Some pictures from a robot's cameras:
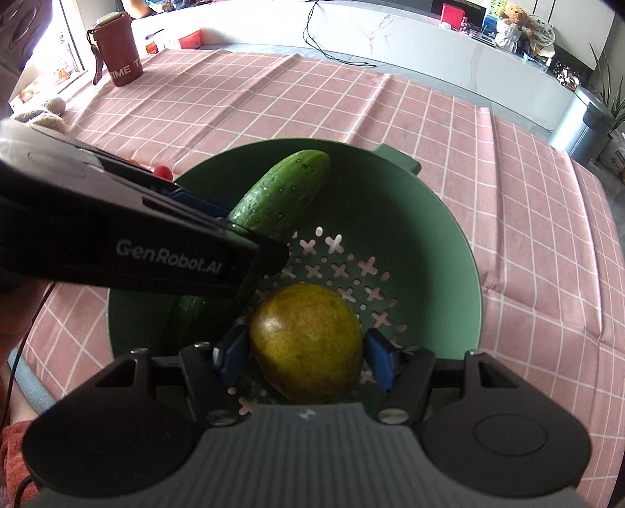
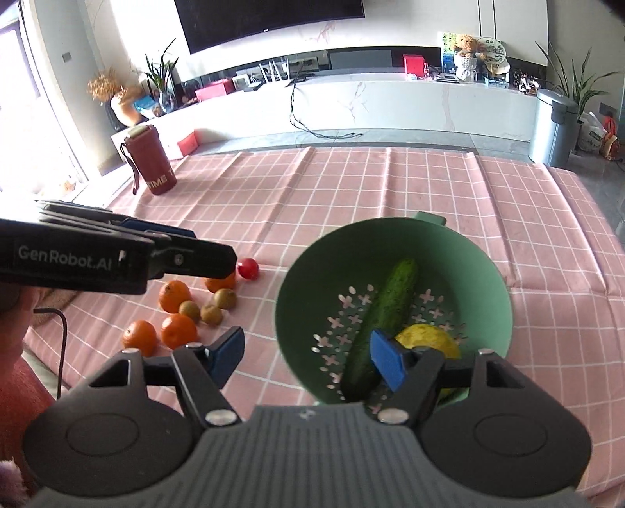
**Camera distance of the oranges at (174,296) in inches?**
13.0

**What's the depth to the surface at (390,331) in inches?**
9.5

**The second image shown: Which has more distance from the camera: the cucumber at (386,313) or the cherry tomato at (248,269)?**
cherry tomato

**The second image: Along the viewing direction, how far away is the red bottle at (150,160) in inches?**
21.2

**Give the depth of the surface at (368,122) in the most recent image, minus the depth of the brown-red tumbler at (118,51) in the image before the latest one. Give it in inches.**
46.5

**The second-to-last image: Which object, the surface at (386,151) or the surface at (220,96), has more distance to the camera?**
surface at (220,96)

